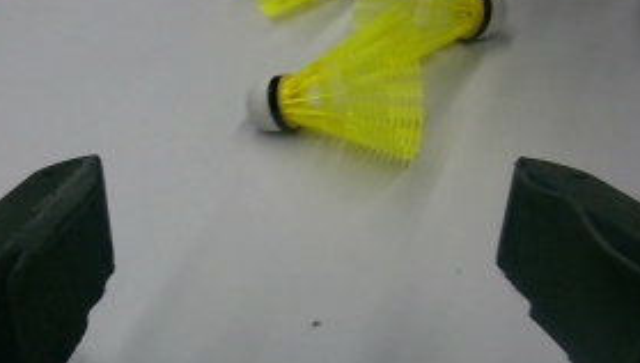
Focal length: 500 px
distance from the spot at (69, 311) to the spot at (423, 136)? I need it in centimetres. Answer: 19.5 cm
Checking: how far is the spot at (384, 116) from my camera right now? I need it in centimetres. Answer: 22.4 cm
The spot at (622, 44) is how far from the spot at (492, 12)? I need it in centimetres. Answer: 7.5 cm
